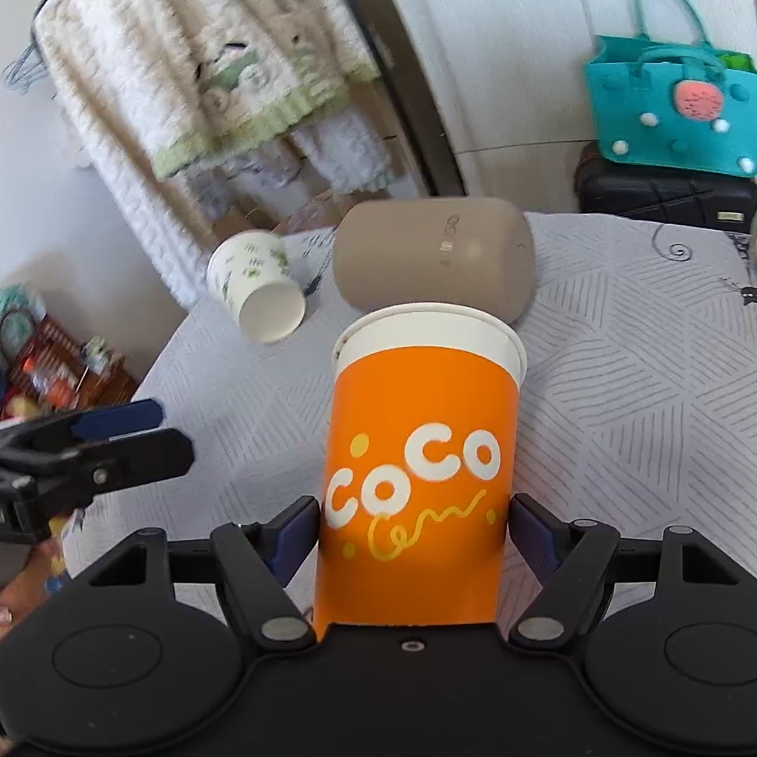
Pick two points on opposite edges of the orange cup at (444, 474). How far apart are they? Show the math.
Actual span ≈ 6.1 cm
Endpoints: (326, 465), (511, 480)
Span in pixels = √((511 − 326)² + (480 − 465)²) = 186 px
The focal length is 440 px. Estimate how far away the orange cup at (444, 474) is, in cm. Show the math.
Depth = focal length × actual span / span in pixels = 440 × 6.1 / 186 = 14.4 cm
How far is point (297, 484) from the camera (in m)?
0.241
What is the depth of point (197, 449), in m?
0.289
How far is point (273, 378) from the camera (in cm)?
30.2
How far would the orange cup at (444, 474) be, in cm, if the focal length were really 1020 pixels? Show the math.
Depth = focal length × actual span / span in pixels = 1020 × 6.1 / 186 = 33.5 cm
